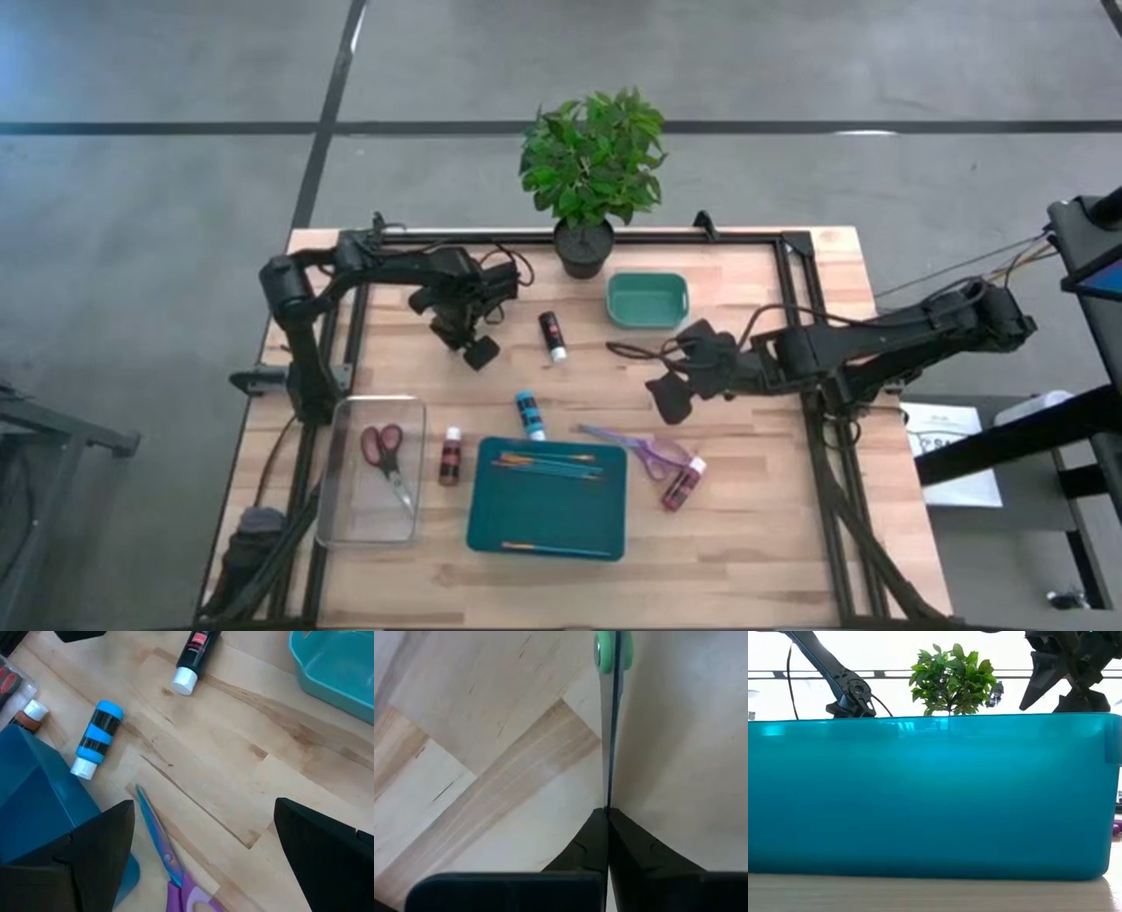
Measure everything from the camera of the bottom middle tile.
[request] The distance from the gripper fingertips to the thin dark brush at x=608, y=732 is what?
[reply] 40 millimetres
